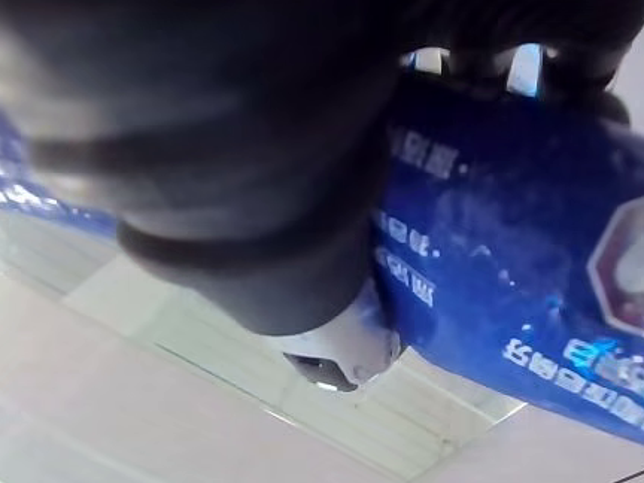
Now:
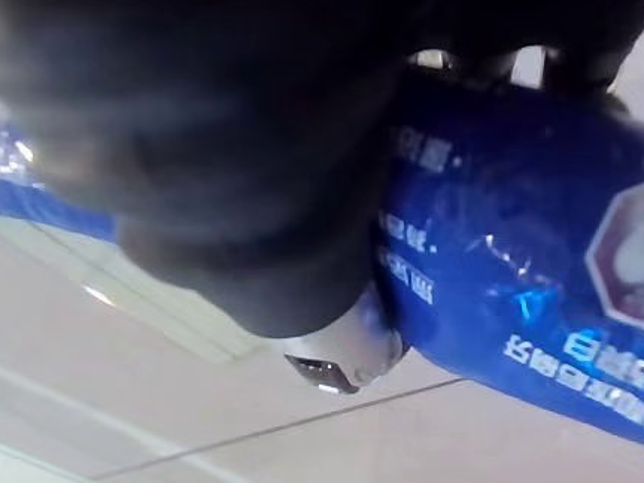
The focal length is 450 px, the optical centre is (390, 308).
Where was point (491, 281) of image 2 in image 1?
moved
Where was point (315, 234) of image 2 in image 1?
on the gripper
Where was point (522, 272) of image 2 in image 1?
moved
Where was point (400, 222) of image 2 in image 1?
moved
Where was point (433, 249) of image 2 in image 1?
moved
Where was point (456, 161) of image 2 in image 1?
moved
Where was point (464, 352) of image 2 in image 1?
on the gripper
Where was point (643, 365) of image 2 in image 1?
moved
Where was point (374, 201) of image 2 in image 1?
on the gripper
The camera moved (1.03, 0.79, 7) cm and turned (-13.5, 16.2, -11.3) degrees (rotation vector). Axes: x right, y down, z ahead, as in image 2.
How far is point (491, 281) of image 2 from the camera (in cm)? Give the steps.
Same point in image 1: it moved, so can't triangulate
Estimated depth: about 8.2 cm
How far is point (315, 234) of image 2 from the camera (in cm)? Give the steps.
Same point in image 1: it moves with the camera, so can't triangulate
Estimated depth: about 7.1 cm
